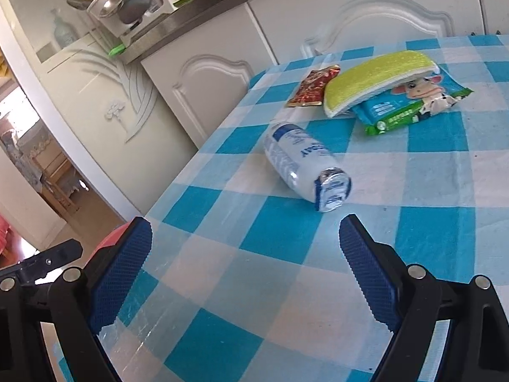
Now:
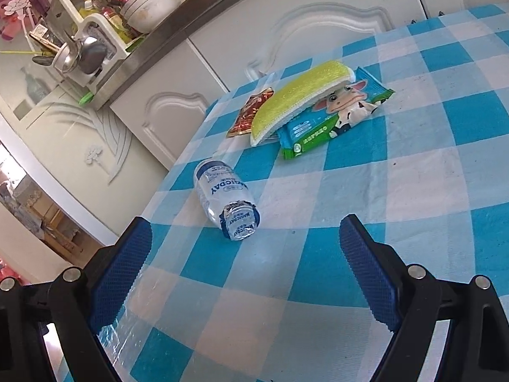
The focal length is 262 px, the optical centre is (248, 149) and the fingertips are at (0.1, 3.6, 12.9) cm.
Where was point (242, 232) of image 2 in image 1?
[332, 203]
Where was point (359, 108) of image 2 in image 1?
[442, 99]
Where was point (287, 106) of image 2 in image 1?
[371, 83]
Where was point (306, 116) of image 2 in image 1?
[386, 97]
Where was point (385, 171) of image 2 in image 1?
[468, 161]
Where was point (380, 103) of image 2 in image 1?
[460, 98]
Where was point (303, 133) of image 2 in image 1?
[387, 112]
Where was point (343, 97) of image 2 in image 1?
[422, 86]
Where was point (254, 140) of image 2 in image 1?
[330, 111]
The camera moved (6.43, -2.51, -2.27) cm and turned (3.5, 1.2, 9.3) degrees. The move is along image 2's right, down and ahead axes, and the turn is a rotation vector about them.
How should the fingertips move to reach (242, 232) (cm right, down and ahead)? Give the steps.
Same point in image 1: (332, 203)
Lens distortion: small
With the camera's turn undone = (332, 203) rotated by (-3.5, -1.2, -9.3) degrees = (336, 205)
Disparity in x = 336 - 242 = 94 px
Pixels from centre = 336 - 248 = 88 px
Depth = (focal length · move right - pixels from centre · move ahead) / disparity = (262 · 6.43 - 88 · (-2.27)) / 94 = (1684.66 - (-199.76)) / 94 = 1884.42 / 94 = 20.0 cm
Right of the camera ≈ -0.5 cm
Down from the camera ≈ 6.6 cm
Offset = (right, down, depth) - fingertips = (-0.5, 6.6, 20.0) - (0.1, 3.6, 12.9) = (-0.6, 3.0, 7.1) cm
Between the fingers? no
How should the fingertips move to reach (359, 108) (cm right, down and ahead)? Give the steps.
Same point in image 1: (442, 99)
Lens distortion: too large to triangulate
Estimated depth ≈ 21.5 cm
Right of the camera ≈ 9.9 cm
Down from the camera ≈ -3.6 cm
Offset = (right, down, depth) - fingertips = (9.9, -3.6, 21.5) - (0.1, 3.6, 12.9) = (9.8, -7.2, 8.6) cm
Between the fingers? no
